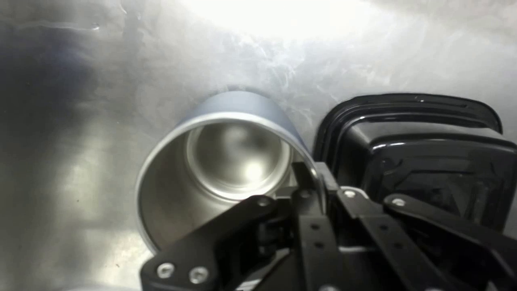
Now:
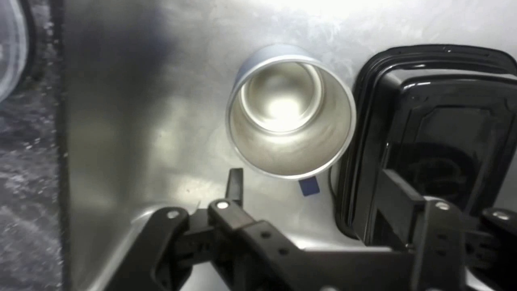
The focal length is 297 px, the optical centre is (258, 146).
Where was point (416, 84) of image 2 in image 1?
[387, 144]
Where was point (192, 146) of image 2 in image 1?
[120, 211]
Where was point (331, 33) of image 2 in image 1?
[285, 78]
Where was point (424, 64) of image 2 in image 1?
[395, 117]
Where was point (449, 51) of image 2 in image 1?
[422, 100]
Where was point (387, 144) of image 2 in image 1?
hidden
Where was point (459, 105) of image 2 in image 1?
[439, 169]
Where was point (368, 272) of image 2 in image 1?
on the gripper
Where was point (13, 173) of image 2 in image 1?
out of view
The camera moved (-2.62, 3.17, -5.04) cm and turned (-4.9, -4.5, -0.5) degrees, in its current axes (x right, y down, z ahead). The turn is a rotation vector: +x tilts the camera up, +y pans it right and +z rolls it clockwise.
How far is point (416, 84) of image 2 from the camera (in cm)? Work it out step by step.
Same point in image 1: (387, 144)
Lens distortion: small
Corrected for the turn = (387, 144) rotated by (4.9, 4.5, 0.5) degrees = (417, 119)
Parallax in y = 119 - 84 = 35 px
Pixels from centre = 119 - 146 = -27 px
Depth = (focal length * move down - pixels from centre * move ahead) / parallax = (297 * 3.17 - (-27) * (-5.04)) / 35 = (941.49 - 136.08) / 35 = 805.41 / 35 = 23.0 cm
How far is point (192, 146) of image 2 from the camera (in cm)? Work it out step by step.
Same point in image 1: (120, 211)
Lens distortion: small
Corrected for the turn = (120, 211) rotated by (4.9, 4.5, 0.5) degrees = (149, 182)
Parallax in x = 149 - 192 = -43 px
Pixels from centre = 149 - 258 = -109 px
Depth = (focal length * move right - pixels from centre * move ahead) / parallax = (297 * (-2.62) - (-109) * (-5.04)) / (-43) = (-778.14 - 549.36) / (-43) = -1327.5 / (-43) = 30.9 cm
